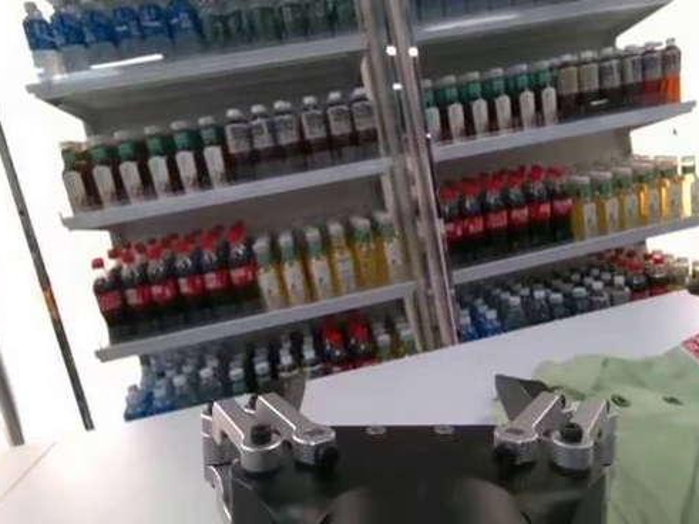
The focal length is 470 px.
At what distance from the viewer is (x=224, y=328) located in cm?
128.5

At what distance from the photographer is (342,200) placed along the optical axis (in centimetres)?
162.6

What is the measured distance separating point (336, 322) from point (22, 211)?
87.2 cm

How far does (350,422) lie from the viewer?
49.3cm

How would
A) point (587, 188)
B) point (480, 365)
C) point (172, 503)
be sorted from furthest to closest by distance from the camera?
1. point (587, 188)
2. point (480, 365)
3. point (172, 503)

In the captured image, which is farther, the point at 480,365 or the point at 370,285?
the point at 370,285

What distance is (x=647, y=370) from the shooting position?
1.350ft

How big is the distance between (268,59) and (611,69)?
100.7cm

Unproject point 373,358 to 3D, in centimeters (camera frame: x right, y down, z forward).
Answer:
(7.3, 28.1, 136.8)

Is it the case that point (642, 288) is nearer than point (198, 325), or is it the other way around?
point (198, 325)

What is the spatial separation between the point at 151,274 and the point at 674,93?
1.638 m

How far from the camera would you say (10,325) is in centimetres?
187.5

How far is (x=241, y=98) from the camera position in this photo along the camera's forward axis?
1.512m

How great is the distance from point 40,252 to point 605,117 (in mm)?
1567

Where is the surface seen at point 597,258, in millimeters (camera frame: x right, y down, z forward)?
(880, -12, 1618)

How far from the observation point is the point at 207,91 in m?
1.468

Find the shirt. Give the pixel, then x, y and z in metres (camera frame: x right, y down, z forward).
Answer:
(678, 420), at (0.249, 0.120, 0.338)

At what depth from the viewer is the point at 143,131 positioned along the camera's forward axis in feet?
4.180
